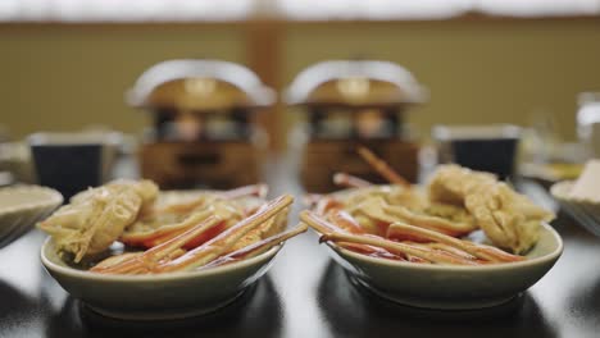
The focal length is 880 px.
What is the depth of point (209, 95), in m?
1.41
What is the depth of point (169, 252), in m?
0.69
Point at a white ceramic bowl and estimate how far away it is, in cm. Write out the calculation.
Pixel: (157, 287)
Endpoints: (64, 287), (267, 269)
Span in the image = √((267 - 64)² + (287 - 269)²) = 204 px
Physical span ≈ 14.9 cm
Distance = focal length × physical span / span in the image = 880 × 14.9 / 204 = 64.3 cm
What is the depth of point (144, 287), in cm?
63.1
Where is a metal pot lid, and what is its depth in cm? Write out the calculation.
Pixel: (199, 86)
Endpoints: (133, 85), (273, 91)
Span in the image = √((273 - 133)² + (91 - 85)²) = 140 px
Physical span ≈ 22.7 cm
Distance = focal length × physical span / span in the image = 880 × 22.7 / 140 = 142.7 cm
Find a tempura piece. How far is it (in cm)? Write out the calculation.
Pixel: (98, 217)
Endpoints: (54, 241), (155, 186)
Span in the image = √((155 - 54)² + (241 - 186)²) = 115 px
Physical span ≈ 9.5 cm
Distance = focal length × physical span / span in the image = 880 × 9.5 / 115 = 72.7 cm
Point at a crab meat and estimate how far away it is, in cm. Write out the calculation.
Pixel: (416, 242)
Endpoints: (300, 217), (523, 257)
Span in the image = √((523 - 300)² + (257 - 217)²) = 227 px
Physical span ≈ 18.0 cm
Distance = focal length × physical span / span in the image = 880 × 18.0 / 227 = 69.8 cm
